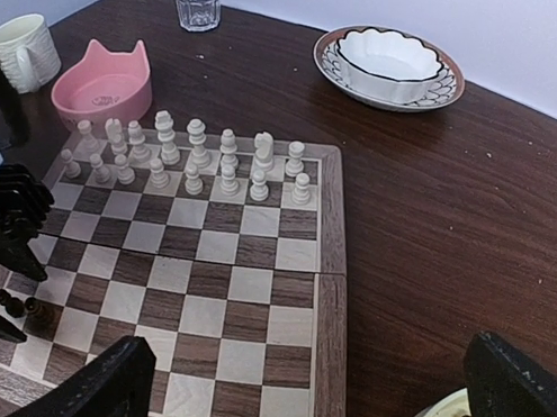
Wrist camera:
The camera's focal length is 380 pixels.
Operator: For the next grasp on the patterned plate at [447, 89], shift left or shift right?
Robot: Right.
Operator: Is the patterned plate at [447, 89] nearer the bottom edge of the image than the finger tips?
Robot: No.
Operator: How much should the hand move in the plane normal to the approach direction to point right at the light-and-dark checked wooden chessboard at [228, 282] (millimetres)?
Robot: Left: 56 millimetres, then down: 102 millimetres.
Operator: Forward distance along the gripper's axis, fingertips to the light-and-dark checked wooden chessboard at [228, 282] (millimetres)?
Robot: 143 millimetres.
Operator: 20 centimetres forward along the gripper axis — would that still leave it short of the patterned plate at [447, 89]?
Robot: Yes.
